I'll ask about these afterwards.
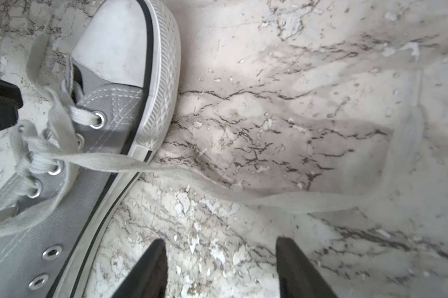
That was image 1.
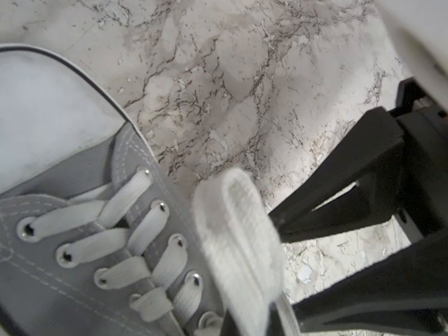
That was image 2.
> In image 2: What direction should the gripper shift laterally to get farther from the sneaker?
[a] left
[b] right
[b]
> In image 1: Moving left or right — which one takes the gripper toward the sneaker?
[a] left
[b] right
[a]
